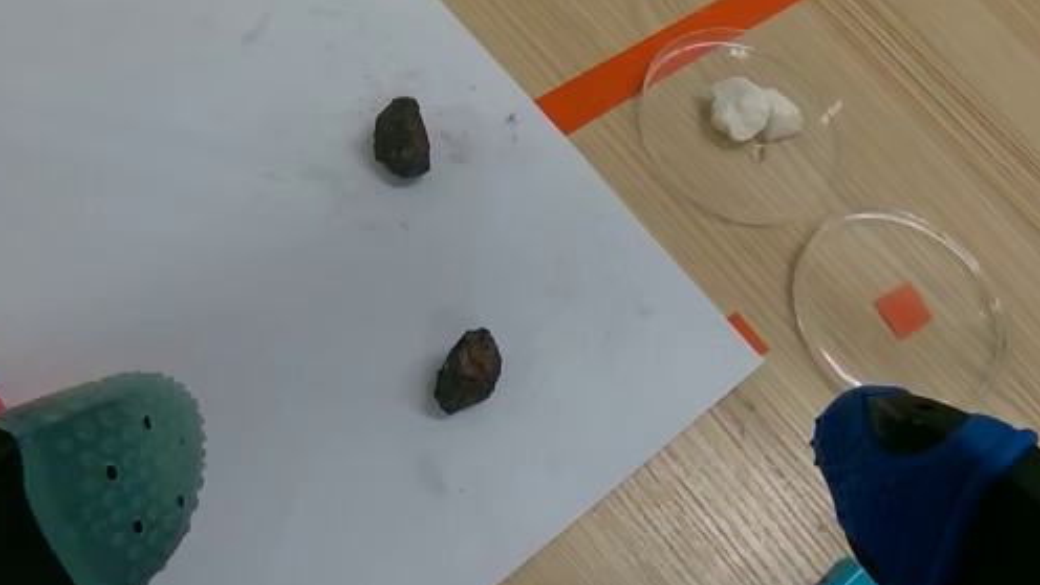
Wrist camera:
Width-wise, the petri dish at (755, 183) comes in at 3.6 in.
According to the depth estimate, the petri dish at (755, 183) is 13.0 in from the camera.
